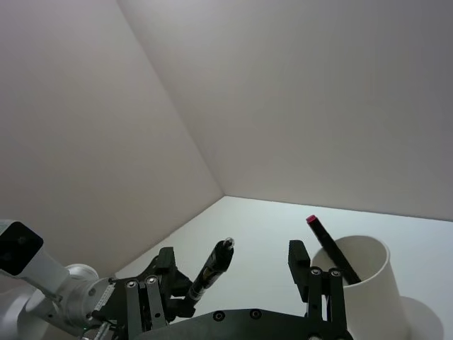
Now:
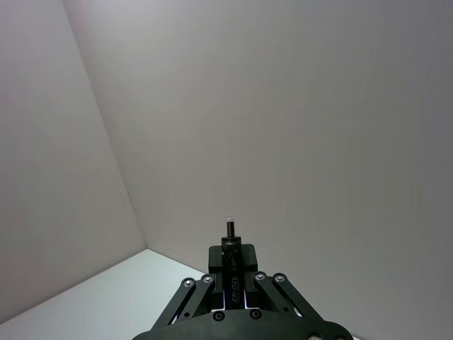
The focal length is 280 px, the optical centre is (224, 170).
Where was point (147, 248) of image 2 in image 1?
[225, 195]
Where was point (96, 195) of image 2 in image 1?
[176, 157]
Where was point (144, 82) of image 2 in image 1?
[199, 52]
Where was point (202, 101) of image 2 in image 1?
[252, 55]
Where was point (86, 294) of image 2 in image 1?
[188, 233]
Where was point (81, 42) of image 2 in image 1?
[136, 32]
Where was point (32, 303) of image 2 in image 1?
[150, 245]
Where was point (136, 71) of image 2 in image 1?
[190, 45]
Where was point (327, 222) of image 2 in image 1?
[372, 128]
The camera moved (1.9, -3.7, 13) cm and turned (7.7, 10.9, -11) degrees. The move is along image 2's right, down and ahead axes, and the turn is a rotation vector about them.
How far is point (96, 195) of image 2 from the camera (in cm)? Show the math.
Same point in image 1: (176, 157)
Lens distortion: small
Corrected for the turn = (176, 157) rotated by (-7.7, -10.9, 11) degrees = (119, 180)
Parallax in x = 119 - 96 = 23 px
Pixels from centre = 119 - 224 = -105 px
Depth = (focal length * move right - pixels from centre * move ahead) / parallax = (280 * 1.9 - (-105) * 13) / 23 = (532 - (-1365)) / 23 = 1897 / 23 = 82.5 cm
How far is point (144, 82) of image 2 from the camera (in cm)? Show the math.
Same point in image 1: (199, 52)
Lens distortion: small
Corrected for the turn = (199, 52) rotated by (-7.7, -10.9, 11) degrees = (166, 84)
Parallax in x = 166 - 144 = 22 px
Pixels from centre = 166 - 224 = -58 px
Depth = (focal length * move right - pixels from centre * move ahead) / parallax = (280 * 1.9 - (-58) * 13) / 22 = (532 - (-754)) / 22 = 1286 / 22 = 58.5 cm
